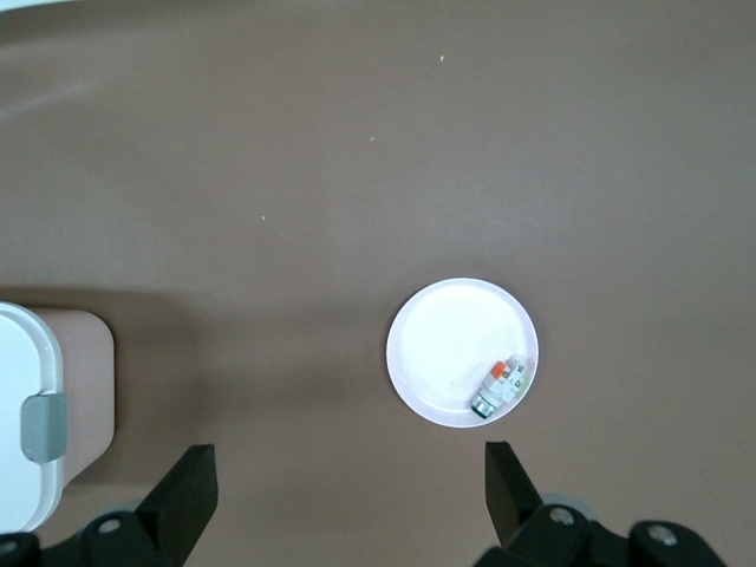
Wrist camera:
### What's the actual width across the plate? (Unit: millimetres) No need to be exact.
185 mm wide.

